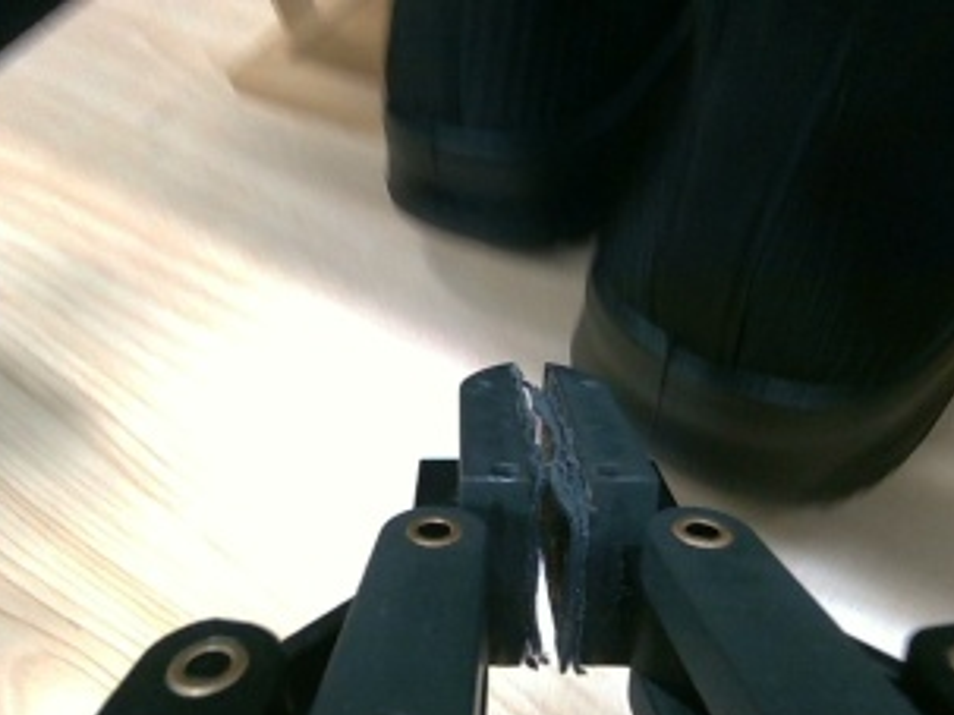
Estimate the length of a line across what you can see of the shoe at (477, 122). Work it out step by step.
True size: about 7.5 cm
Opposite edges: (385, 122), (647, 122)
Size in the image = 647 - 385 = 262 px
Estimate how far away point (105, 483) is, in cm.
22.2
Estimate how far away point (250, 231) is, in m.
0.268
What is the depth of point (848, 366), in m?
0.128
